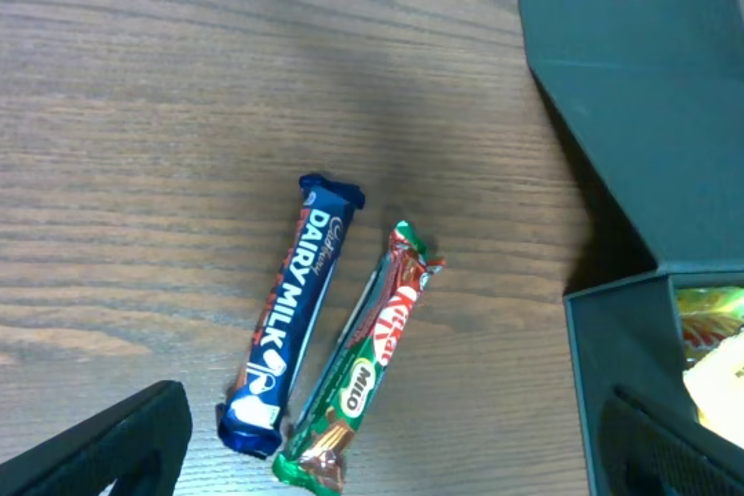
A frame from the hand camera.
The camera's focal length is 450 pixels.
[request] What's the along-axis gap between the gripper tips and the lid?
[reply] Around 19.9 centimetres forward.
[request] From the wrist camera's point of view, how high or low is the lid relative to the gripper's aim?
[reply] I'd say 0.6 centimetres up.
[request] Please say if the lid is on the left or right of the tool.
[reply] That's right.
